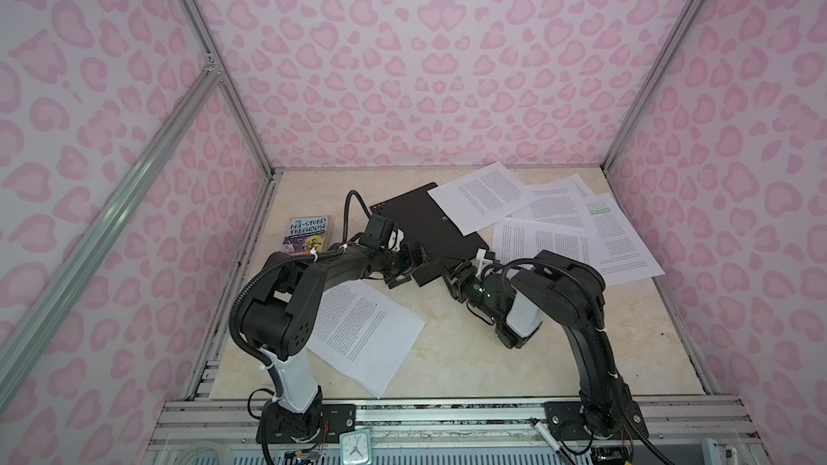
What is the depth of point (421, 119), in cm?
112.5
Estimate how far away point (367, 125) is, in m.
1.133
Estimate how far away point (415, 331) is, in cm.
87.7
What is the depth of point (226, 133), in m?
1.028
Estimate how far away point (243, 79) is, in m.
1.003
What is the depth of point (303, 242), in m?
1.014
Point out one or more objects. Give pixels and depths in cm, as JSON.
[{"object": "aluminium diagonal frame bar", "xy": [92, 231], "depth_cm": 59.5}, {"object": "white sheet green header", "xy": [621, 246], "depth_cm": 103.0}, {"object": "aluminium base rail", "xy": [204, 428], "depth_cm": 76.1}]
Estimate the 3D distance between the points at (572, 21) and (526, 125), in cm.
32.7
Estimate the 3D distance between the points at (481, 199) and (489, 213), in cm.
6.1
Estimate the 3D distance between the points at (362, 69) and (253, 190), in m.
0.561
